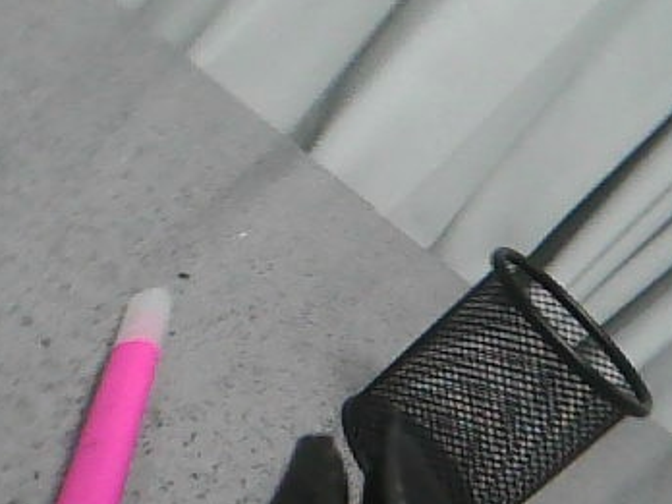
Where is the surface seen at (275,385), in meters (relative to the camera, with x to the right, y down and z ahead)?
(-0.024, 0.054, 0.385)

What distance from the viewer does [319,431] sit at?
385 millimetres

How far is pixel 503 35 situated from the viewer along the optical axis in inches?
25.64

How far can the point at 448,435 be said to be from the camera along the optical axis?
14.87 inches

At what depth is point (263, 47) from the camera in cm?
62.9

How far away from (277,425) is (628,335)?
1.848 ft

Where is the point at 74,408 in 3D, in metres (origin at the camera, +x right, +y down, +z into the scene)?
(-0.077, 0.046, 0.285)

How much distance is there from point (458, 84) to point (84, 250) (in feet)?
1.245

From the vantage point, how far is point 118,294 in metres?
0.349

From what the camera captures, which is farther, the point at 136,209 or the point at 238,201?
the point at 238,201

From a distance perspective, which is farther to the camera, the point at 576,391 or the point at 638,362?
the point at 638,362

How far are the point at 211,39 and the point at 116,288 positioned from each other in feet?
1.024

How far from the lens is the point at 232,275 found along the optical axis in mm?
434

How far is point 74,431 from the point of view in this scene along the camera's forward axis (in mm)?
278

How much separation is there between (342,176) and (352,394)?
11.40 inches

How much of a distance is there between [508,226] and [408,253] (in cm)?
14.3

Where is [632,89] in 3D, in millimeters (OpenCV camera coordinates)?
(232, -127, 738)

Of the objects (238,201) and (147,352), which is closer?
(147,352)

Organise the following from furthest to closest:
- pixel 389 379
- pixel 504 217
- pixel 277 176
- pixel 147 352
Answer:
pixel 504 217 > pixel 277 176 > pixel 389 379 > pixel 147 352

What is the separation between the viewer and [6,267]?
310 millimetres

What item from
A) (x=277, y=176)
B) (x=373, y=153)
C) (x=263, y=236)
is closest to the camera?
(x=263, y=236)

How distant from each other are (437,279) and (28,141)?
37.4cm

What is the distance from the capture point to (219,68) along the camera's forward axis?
63.2cm
